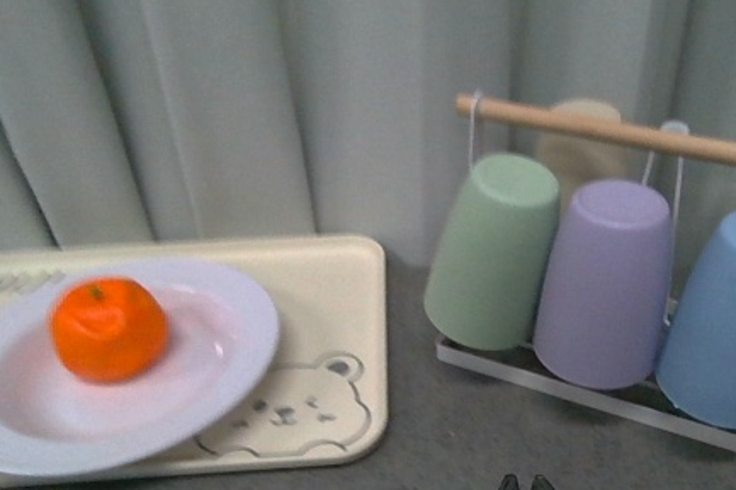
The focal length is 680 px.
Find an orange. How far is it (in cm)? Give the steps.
Location: (107, 324)
Endpoints: (108, 278), (108, 381)
Size in the image = 381 − 278 = 103 px
Physical size ≈ 7.2 cm
Depth = focal length × physical size / size in the image = 680 × 7.2 / 103 = 47.5 cm
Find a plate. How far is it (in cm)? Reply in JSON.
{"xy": [14, 412], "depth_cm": 45.2}
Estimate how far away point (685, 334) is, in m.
0.376
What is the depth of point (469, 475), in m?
0.427
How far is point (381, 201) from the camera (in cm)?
58.6
